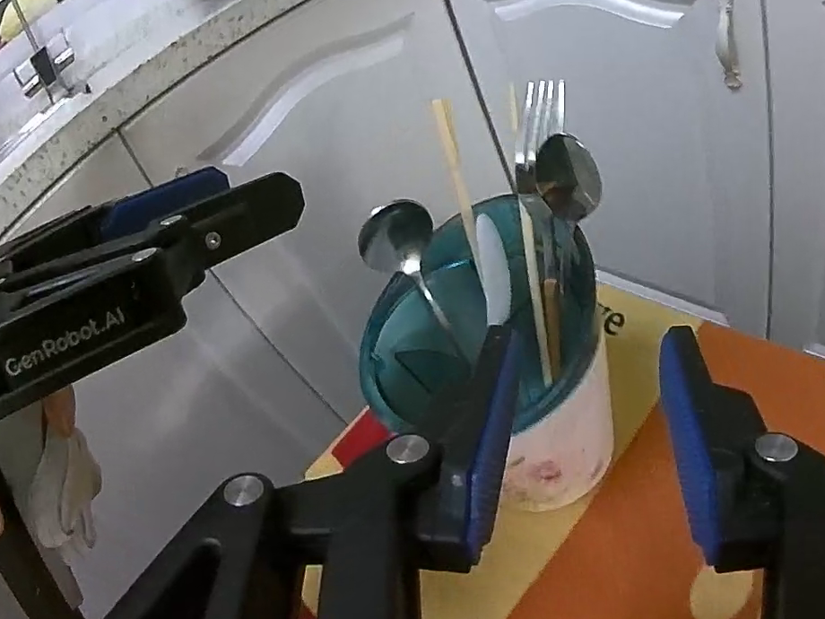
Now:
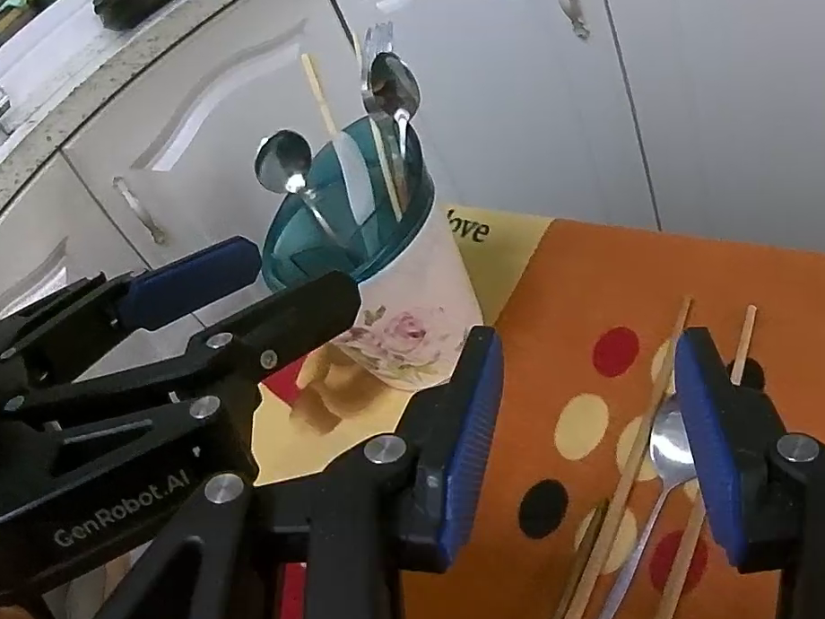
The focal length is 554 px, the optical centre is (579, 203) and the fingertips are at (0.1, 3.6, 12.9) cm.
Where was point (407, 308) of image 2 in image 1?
[550, 456]
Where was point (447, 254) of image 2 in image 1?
[600, 392]
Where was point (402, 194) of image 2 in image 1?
[552, 307]
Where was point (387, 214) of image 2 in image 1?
[527, 323]
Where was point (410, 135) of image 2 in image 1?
[578, 241]
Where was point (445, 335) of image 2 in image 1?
[578, 473]
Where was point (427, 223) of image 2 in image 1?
[590, 371]
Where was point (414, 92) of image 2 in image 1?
[595, 191]
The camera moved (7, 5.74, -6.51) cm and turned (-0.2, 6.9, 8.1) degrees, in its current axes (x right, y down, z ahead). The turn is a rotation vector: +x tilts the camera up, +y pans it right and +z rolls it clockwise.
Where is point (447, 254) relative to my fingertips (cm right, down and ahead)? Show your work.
Match in image 1: (600, 392)
Lens distortion: small
Without the rotation = (600, 392) rotated by (0.2, -6.9, -8.1) degrees = (560, 390)
Parallax in y = 390 - 254 = 136 px
Pixels from centre = 390 - 203 = 187 px
Depth = (focal length · move down - pixels from centre · move ahead) / parallax = (554 · 5.74 - 187 · (-6.51)) / 136 = (3179.96 - (-1217.37)) / 136 = 4397.33 / 136 = 32.3 cm
Right of the camera ≈ -7.9 cm
Down from the camera ≈ 3.0 cm
From the fingertips = (right, down, depth) - fingertips = (-7.9, 3.0, 32.3) - (0.1, 3.6, 12.9) = (-8.0, -0.6, 19.4) cm
Would the fingertips close on that exact spot? no
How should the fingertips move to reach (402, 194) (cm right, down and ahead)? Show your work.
Match in image 1: (552, 307)
Lens distortion: small
Without the rotation = (552, 307) rotated by (0.2, -6.9, -8.1) degrees = (500, 314)
Parallax in y = 314 - 194 = 120 px
Pixels from centre = 314 - 203 = 111 px
Depth = (focal length · move down - pixels from centre · move ahead) / parallax = (554 · 5.74 - 111 · (-6.51)) / 120 = (3179.96 - (-722.61)) / 120 = 3902.57 / 120 = 32.5 cm
Right of the camera ≈ -10.8 cm
Down from the camera ≈ -0.6 cm
From the fingertips = (right, down, depth) - fingertips = (-10.8, -0.6, 32.5) - (0.1, 3.6, 12.9) = (-10.9, -4.2, 19.6) cm
Would the fingertips close on that exact spot? no
